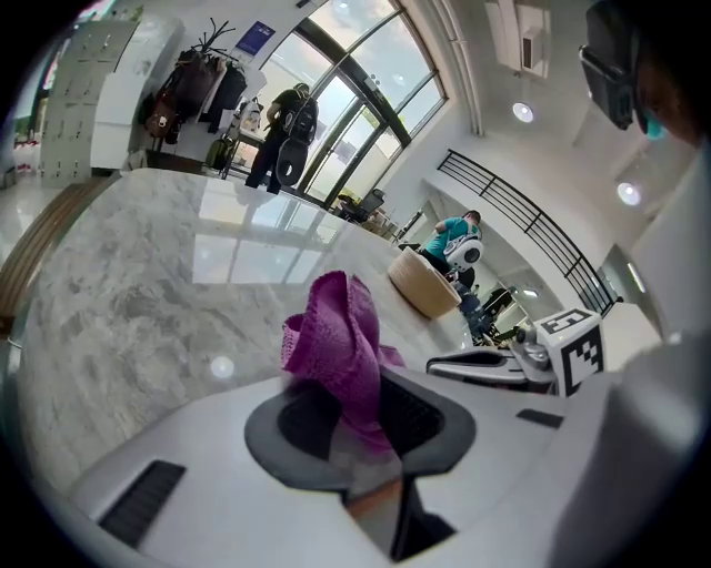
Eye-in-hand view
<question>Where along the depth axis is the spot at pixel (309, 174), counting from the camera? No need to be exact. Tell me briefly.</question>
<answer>The camera sees the spot at pixel (309, 174) at a depth of 119 in.</answer>
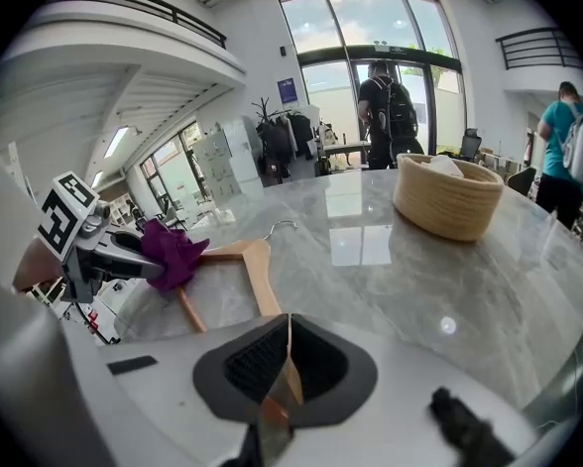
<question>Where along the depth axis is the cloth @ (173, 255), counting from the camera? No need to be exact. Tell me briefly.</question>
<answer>The camera sees the cloth @ (173, 255) at a depth of 7 in.</answer>
